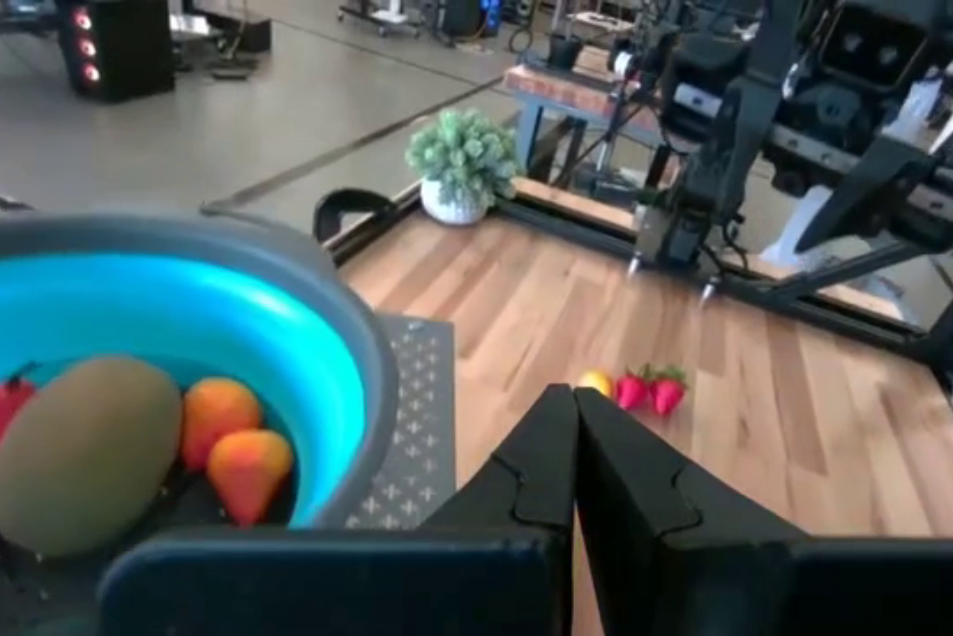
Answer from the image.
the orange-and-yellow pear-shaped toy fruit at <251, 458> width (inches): 1
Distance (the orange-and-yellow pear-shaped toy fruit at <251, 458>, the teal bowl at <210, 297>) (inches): 3
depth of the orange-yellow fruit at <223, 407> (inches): 9
